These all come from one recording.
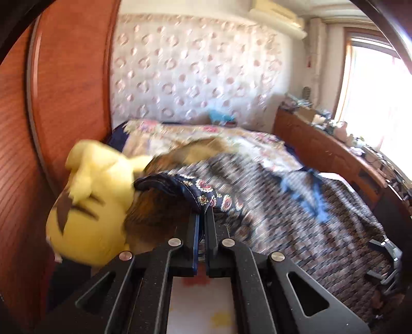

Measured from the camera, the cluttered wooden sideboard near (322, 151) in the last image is 1.280m away.
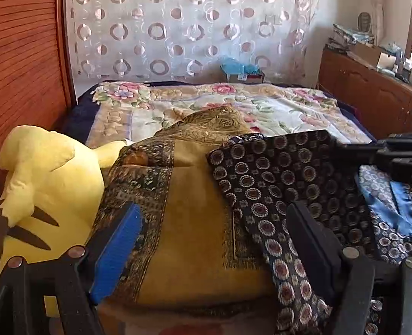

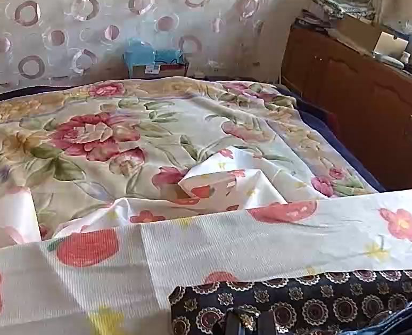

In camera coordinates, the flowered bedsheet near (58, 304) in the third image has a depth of 0.175m.
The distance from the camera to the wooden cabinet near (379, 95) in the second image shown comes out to 1.277m.
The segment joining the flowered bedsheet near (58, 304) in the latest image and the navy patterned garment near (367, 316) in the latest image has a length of 0.187m.
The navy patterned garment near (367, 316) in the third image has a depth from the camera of 0.159m.
